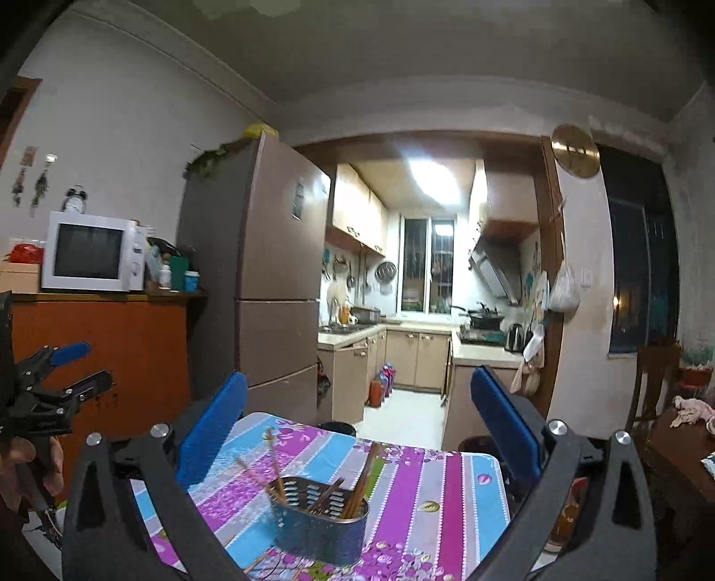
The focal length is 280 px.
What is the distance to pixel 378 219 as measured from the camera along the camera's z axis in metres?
3.259

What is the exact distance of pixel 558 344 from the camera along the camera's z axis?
1.133 m

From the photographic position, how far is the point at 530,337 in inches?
62.11

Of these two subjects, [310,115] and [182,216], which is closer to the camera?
[182,216]

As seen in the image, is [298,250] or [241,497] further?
[298,250]

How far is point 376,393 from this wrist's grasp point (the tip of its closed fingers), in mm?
2695

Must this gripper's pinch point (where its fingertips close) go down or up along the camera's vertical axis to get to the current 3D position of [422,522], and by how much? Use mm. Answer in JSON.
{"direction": "down", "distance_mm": 398}

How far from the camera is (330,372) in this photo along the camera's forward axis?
6.160 ft

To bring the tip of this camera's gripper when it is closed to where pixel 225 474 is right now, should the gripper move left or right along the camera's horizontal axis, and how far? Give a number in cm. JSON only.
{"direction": "left", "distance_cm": 30.8}

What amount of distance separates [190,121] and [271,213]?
891 millimetres

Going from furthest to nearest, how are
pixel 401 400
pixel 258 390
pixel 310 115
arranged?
pixel 401 400, pixel 310 115, pixel 258 390

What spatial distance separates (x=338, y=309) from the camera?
10.301 ft

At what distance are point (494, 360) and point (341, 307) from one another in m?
2.001

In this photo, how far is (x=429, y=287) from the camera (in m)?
3.642

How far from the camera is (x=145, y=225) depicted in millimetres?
1016

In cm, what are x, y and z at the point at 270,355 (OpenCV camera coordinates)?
(-37.4, 25.3, 110.3)

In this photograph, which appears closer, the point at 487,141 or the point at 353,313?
the point at 487,141

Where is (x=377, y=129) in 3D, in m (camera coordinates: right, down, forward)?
(0.114, -1.026, 1.474)

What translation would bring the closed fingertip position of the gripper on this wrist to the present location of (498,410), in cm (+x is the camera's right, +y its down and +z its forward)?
(5.5, 1.0, -3.5)

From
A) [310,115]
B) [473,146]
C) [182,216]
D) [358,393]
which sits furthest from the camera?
[358,393]

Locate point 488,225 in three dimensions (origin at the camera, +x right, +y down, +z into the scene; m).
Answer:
(0.869, -0.473, 1.652)

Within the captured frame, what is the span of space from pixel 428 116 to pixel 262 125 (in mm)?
985

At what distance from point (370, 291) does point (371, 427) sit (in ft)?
6.414

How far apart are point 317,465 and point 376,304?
10.367ft

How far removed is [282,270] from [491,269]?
1992 mm

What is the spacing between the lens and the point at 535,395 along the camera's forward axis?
4.046ft

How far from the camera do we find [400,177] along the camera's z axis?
2.612 metres
